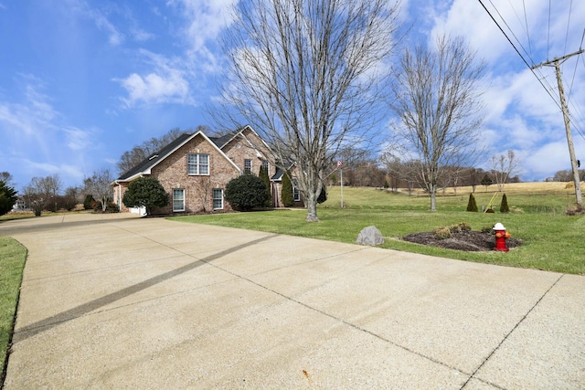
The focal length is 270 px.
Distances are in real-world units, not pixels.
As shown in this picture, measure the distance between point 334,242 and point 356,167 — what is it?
8204mm

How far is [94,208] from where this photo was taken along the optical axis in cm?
2942

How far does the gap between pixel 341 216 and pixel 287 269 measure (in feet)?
36.4

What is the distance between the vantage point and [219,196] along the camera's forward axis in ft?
73.2

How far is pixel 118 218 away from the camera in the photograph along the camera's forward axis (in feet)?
56.9

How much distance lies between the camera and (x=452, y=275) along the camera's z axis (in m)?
4.04

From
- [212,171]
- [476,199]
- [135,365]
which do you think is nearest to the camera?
[135,365]

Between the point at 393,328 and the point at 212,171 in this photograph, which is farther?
the point at 212,171

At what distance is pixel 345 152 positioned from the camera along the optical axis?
12.3 metres

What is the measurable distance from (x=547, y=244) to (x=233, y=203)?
18537 millimetres

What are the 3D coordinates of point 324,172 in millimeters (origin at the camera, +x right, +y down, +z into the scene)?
(1523, -1073, 12867)

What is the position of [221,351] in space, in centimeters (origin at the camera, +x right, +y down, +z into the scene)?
(-56, 124, 217)

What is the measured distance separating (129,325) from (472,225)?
1108cm

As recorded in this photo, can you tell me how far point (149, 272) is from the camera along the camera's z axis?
4496 mm

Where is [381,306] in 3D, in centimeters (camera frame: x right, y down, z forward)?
(96, 121, 296)

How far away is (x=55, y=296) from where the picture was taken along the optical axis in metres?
3.50

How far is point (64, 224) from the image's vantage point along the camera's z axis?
568 inches

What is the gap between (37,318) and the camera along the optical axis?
112 inches

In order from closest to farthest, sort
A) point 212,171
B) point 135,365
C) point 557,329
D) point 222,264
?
point 135,365, point 557,329, point 222,264, point 212,171

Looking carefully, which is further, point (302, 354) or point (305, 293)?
point (305, 293)

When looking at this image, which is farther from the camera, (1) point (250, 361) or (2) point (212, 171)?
(2) point (212, 171)

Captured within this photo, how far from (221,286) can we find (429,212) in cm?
1725

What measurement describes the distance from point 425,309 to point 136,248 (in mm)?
6362
